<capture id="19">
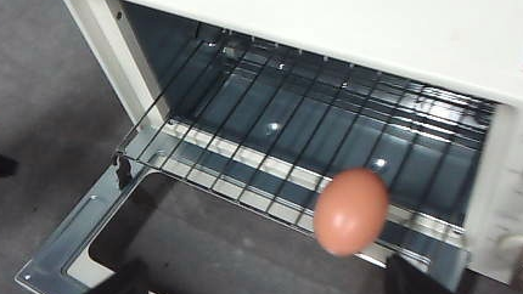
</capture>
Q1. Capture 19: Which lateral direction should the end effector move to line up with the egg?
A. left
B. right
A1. B. right

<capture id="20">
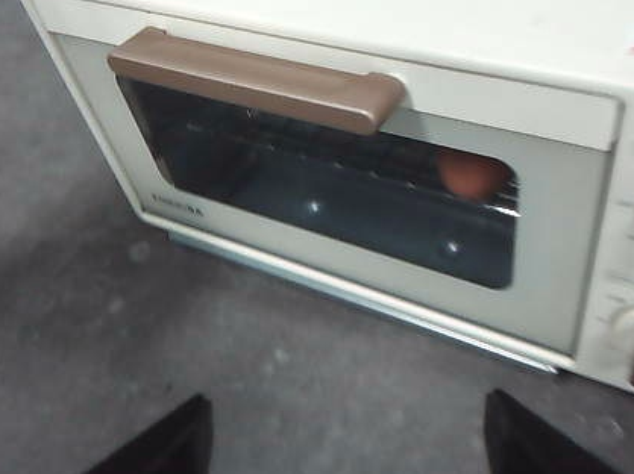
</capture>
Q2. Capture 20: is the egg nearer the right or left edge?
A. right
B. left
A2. A. right

